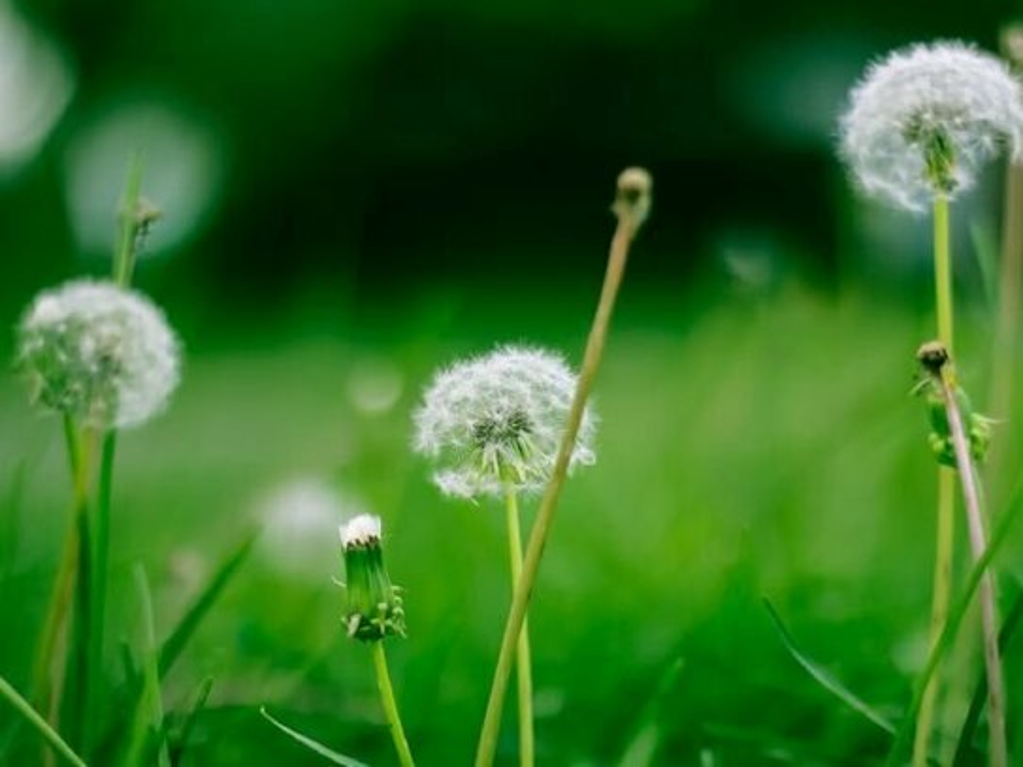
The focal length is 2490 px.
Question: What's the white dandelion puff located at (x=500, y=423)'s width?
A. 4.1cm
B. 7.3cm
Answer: A.

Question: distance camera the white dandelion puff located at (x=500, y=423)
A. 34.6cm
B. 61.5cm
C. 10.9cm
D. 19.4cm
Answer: B.

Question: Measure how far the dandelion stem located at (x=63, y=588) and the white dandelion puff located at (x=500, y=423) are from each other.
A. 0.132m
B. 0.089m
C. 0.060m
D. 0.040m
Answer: A.

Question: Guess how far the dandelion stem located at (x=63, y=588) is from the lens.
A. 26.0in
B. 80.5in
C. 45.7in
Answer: A.

